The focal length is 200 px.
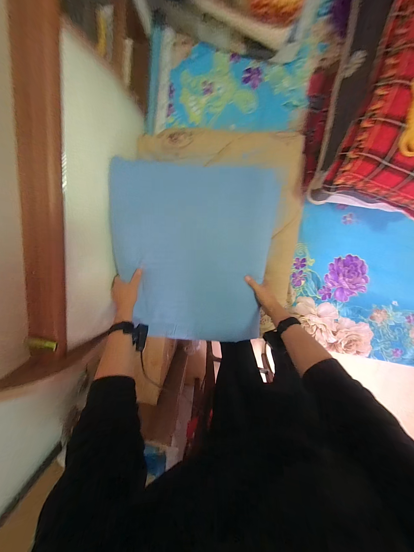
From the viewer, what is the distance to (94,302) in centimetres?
59.9

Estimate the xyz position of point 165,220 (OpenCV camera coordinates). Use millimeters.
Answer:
(-119, -162, 576)

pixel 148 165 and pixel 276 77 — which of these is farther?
pixel 276 77

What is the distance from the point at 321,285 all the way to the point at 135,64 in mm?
1061

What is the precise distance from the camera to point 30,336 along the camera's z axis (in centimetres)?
52.3

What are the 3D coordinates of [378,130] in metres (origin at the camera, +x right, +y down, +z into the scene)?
(0.385, -0.328, 0.442)

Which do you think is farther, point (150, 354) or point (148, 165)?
point (150, 354)

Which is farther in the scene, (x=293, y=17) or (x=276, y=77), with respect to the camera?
(x=276, y=77)

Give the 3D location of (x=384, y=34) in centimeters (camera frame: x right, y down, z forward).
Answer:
(40.5, -55.1, 44.7)

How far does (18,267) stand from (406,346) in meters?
1.382

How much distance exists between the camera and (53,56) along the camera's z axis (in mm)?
384

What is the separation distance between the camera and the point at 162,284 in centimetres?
62.5

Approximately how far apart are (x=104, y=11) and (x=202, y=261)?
2.161 ft

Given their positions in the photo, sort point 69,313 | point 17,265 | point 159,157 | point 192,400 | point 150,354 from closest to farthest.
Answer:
1. point 17,265
2. point 69,313
3. point 159,157
4. point 150,354
5. point 192,400

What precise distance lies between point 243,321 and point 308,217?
1.499 ft

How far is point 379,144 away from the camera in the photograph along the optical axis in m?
0.444

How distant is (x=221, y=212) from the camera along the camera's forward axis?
1.977 ft

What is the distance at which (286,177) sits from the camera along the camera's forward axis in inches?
22.28

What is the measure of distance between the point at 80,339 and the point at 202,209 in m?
0.525

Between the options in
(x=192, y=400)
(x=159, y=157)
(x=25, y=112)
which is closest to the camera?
(x=25, y=112)

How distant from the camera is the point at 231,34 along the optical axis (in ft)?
1.928

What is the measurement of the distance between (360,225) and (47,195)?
0.977 metres

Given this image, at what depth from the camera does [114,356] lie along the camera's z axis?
44.3 cm
